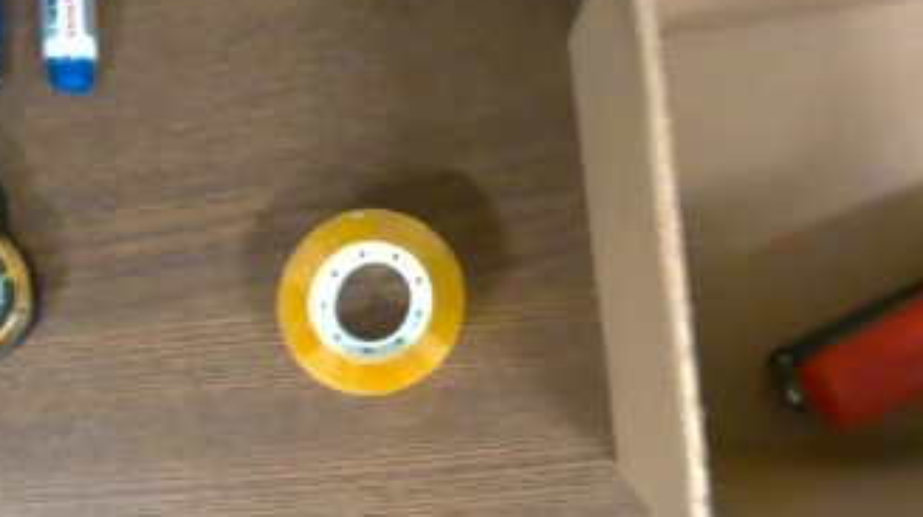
Let's figure out how wide the tape roll seen at (371, 238) is. -> Approx. 0.055 meters.
Give me the range from the camera to the tape roll seen at (371, 238). -> Approx. 0.271 meters.
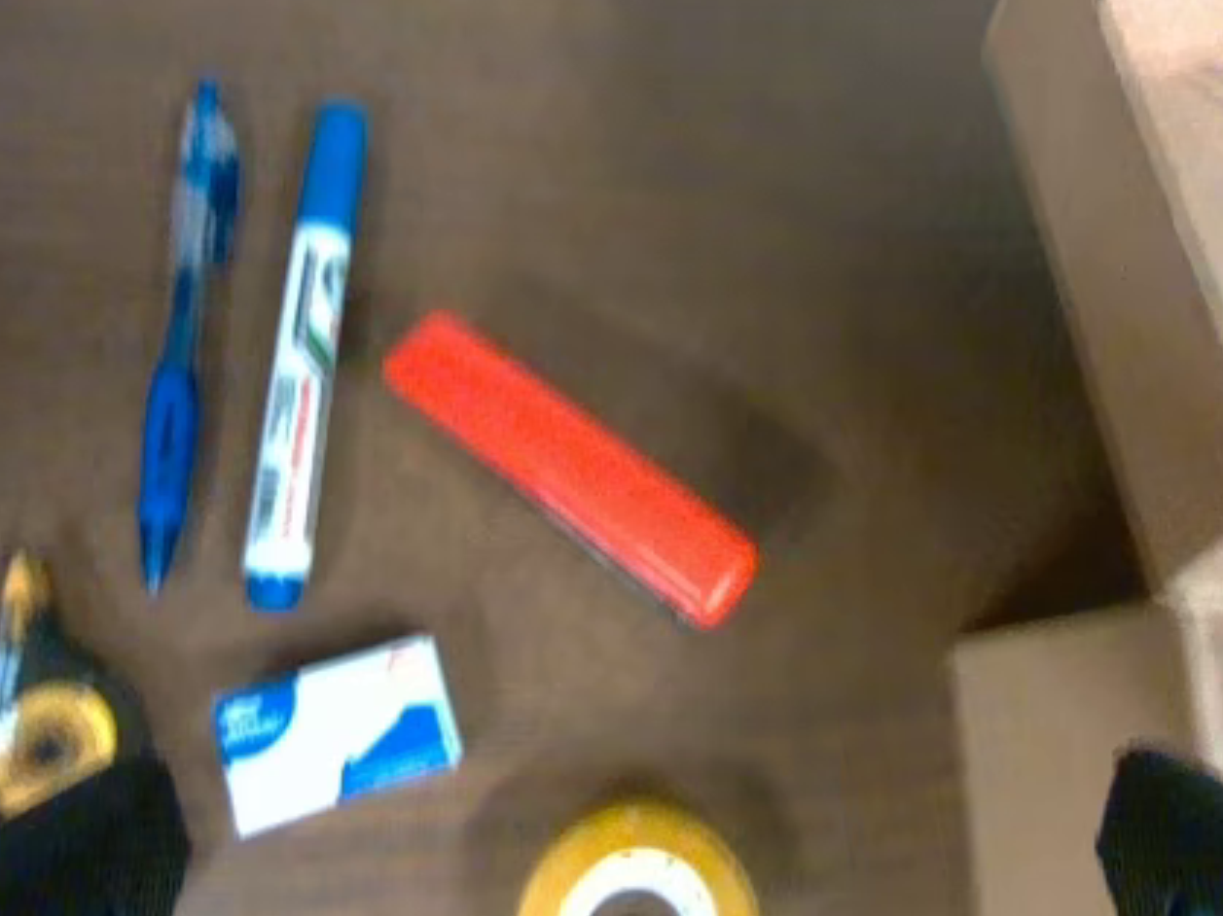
Let's figure out how wide the box seen at (340, 733) is. -> Approx. 0.032 meters.
Give me the range from the camera to the tape roll seen at (637, 850). -> Approx. 0.218 meters.
